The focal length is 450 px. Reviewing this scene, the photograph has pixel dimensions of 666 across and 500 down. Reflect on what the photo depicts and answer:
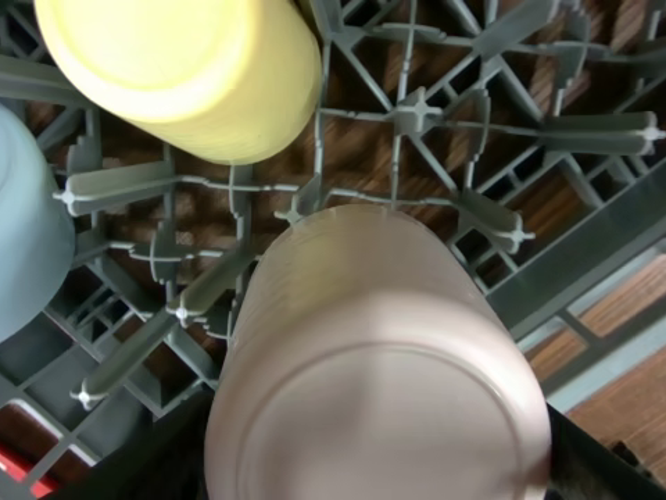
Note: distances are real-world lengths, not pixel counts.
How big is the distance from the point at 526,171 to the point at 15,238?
0.215 m

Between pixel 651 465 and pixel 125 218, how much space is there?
347mm

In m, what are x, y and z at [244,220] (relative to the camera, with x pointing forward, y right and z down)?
(0.214, -0.041, -0.014)

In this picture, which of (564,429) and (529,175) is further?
(529,175)

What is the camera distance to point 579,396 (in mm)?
146

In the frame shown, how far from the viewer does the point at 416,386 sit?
0.239ft

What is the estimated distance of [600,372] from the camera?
14.5 centimetres

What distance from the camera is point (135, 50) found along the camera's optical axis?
0.368 ft

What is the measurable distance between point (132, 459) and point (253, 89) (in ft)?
0.320

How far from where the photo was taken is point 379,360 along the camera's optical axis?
2.85 inches

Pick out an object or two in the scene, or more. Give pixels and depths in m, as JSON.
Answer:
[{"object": "pink cup", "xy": [376, 375], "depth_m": 0.073}, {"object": "yellow cup", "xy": [182, 56], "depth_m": 0.112}]

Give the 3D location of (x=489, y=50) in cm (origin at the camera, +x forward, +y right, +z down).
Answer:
(19.2, 6.9, -8.8)

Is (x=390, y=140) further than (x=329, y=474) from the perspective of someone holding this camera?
Yes

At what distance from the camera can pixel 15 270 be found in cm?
16.6

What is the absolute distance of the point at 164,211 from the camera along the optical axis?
22.1 cm

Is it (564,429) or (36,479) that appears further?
(36,479)

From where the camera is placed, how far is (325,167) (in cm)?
22.9

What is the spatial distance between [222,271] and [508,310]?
0.412 feet
